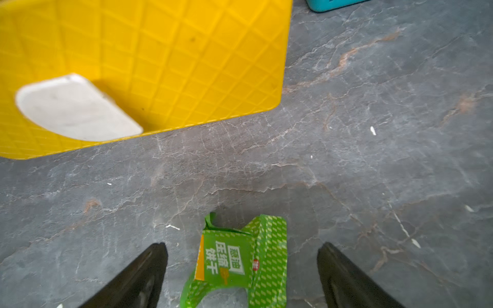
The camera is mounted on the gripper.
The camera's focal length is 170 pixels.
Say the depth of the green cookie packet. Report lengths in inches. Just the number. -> 5
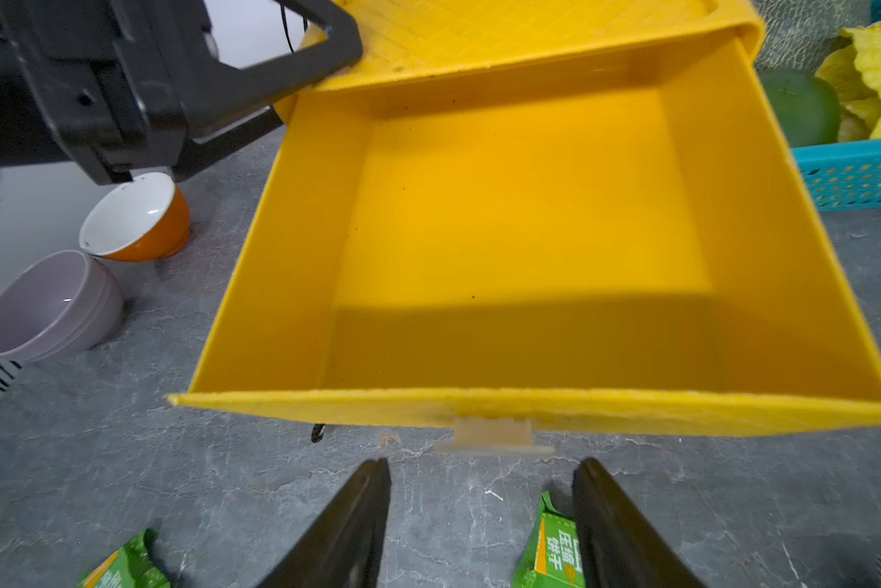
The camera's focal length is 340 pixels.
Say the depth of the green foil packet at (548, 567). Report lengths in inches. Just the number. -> 9
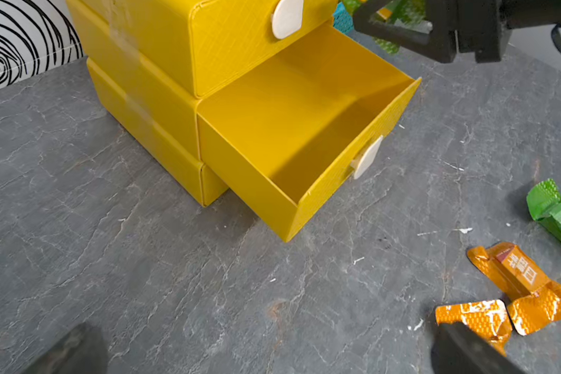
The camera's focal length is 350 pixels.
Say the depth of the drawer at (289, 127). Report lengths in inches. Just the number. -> 14
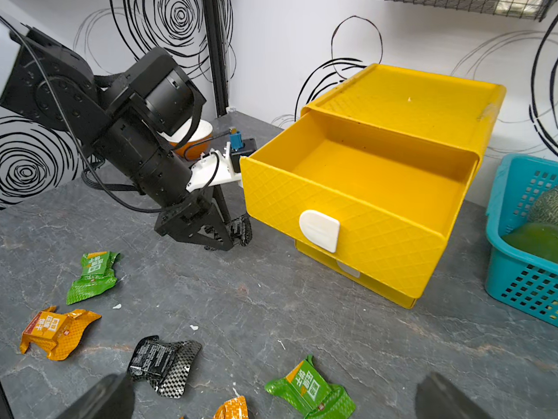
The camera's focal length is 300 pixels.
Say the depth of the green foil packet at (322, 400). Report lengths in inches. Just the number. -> 12
